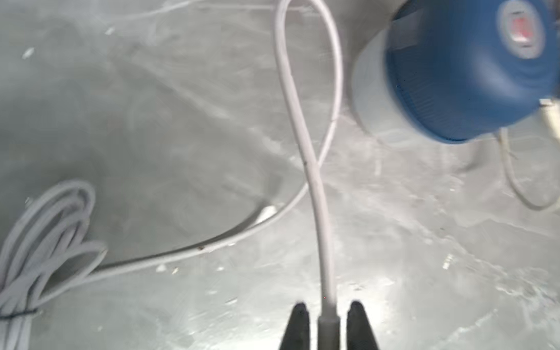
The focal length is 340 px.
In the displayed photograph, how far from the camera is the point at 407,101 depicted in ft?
0.605

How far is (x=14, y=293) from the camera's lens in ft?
0.595

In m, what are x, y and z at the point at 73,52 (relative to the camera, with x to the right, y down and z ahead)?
(-0.111, -0.065, 0.202)

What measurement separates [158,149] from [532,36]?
20.9 cm

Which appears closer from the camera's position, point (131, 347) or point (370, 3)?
point (131, 347)

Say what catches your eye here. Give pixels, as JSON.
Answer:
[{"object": "white cable", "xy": [312, 93]}]

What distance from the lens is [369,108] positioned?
0.737ft

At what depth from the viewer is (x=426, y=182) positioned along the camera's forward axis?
0.258 metres

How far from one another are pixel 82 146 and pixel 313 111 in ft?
0.440

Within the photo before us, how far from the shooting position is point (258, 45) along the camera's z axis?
0.228 meters

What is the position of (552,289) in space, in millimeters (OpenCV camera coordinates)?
(244, 96, 285)

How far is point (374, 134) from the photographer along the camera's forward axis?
242mm

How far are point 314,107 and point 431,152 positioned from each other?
0.340 ft

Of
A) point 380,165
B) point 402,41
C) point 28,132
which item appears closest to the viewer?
point 402,41

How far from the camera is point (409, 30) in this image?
0.169 m

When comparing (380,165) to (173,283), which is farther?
(380,165)

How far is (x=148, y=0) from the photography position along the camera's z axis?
0.212 m

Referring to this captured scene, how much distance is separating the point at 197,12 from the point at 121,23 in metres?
0.043
